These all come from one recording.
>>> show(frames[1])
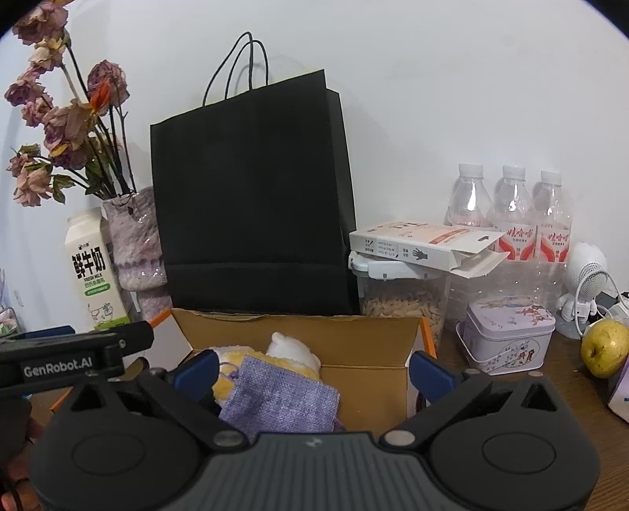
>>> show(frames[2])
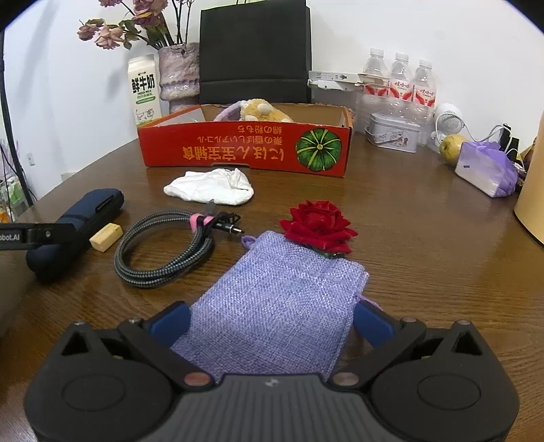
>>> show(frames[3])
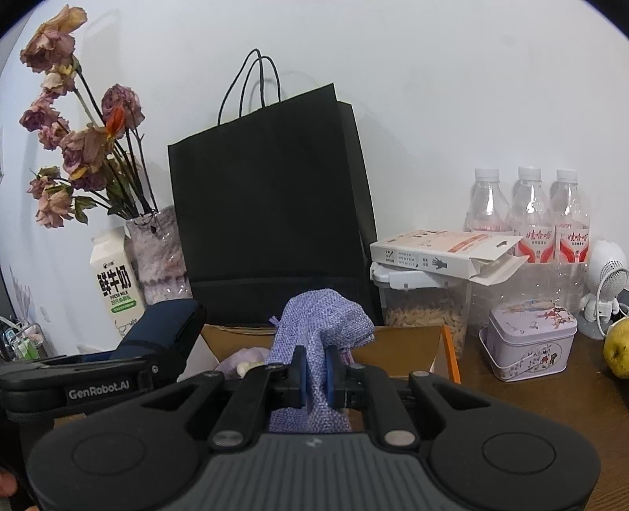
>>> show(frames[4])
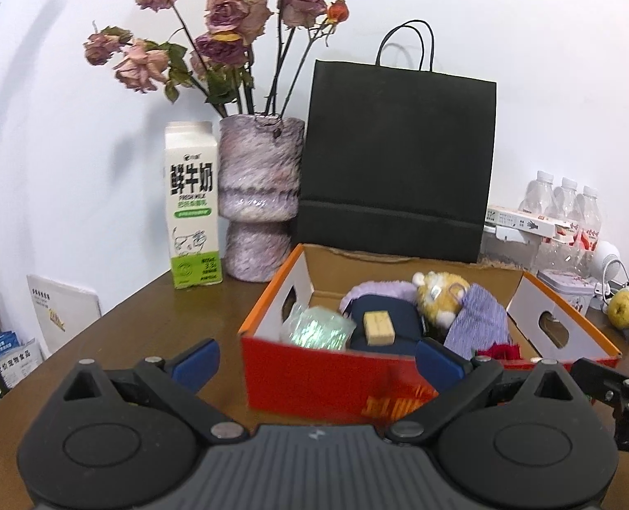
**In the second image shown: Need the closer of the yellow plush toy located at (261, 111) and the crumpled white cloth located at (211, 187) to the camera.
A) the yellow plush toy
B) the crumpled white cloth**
B) the crumpled white cloth

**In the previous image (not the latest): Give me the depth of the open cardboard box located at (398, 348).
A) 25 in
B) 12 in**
B) 12 in

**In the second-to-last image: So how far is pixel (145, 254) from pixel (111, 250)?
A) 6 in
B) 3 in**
B) 3 in

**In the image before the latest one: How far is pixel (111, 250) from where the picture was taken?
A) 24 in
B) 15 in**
B) 15 in

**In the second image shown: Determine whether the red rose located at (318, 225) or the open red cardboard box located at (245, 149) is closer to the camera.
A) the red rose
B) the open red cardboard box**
A) the red rose

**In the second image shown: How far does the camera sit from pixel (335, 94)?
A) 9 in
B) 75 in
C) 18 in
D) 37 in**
C) 18 in

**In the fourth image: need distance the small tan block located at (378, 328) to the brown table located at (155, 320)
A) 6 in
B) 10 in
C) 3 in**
B) 10 in

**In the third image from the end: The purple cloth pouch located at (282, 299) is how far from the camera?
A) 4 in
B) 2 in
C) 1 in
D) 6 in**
D) 6 in

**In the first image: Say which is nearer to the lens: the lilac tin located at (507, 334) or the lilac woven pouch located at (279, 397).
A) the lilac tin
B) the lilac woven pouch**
B) the lilac woven pouch

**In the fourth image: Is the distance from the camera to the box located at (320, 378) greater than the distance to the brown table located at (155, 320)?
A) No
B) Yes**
A) No

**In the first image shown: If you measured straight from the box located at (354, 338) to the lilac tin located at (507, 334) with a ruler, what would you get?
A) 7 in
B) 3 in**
A) 7 in

